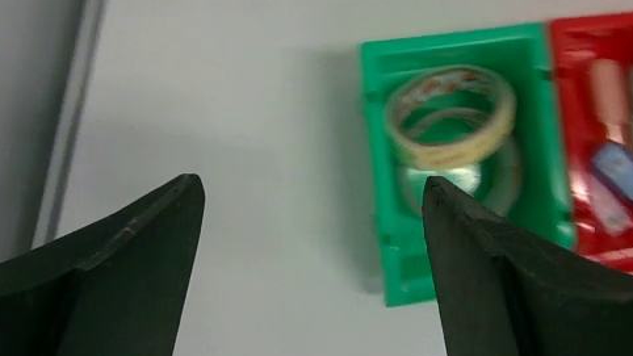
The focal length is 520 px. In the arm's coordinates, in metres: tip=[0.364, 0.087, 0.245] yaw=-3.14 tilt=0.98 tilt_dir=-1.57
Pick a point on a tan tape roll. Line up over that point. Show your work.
Tan tape roll: at (424, 155)
Where the gripper would land: (326, 181)
Offset right in the picture ~ 0.062 m
Offset up in the picture ~ 0.016 m
Picture right, in the arm's axes = (cos(yaw), sin(yaw)) = (cos(-3.14), sin(-3.14)) = (-1.000, -0.002)
Picture up, in the arm's axes = (-sin(yaw), cos(yaw)) = (0.002, -1.000)
Move = offset right * picture right + offset up * picture up = 0.062 * (-1.000, -0.002) + 0.016 * (0.002, -1.000) = (-0.062, -0.016) m
New position = tip + move = (0.364, 0.087) + (-0.062, -0.016) = (0.302, 0.071) m
Distance to move = sqrt((-0.062)**2 + (-0.016)**2) = 0.064 m
Lined up to begin with (within 0.02 m)? 0.064 >= 0.02, so no
